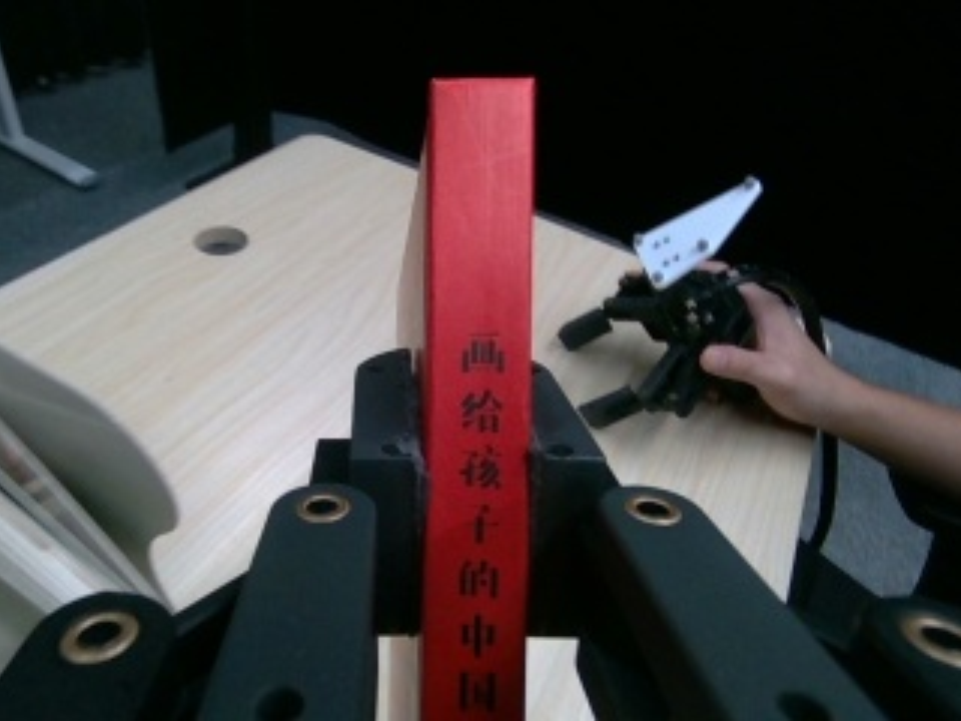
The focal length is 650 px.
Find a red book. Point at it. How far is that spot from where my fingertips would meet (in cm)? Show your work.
Where the fingertips would meet: at (445, 404), depth ≈ 11.4 cm
Red book: at (475, 157), depth ≈ 8.0 cm
Forward = object depth - fingertip depth = 8.0 - 11.4 = -3.4 cm
Right of the fingertips ≈ 0.1 cm
Down from the fingertips ≈ -3.2 cm
Total distance = sqrt(forward^2 + right^2 + down^2) = sqrt((-3.4)^2 + 0.1^2 + (-3.2)^2) = 4.7 cm
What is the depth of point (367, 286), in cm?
57.7
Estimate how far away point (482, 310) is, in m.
0.079
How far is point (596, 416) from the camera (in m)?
0.460
